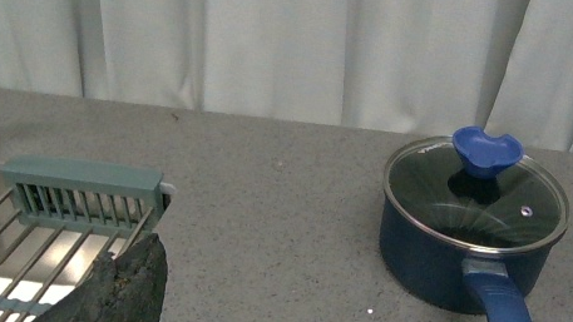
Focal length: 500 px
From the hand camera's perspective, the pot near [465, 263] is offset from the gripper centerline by 202 mm down.
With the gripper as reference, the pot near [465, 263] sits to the right.
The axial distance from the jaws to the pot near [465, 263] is 224 mm.
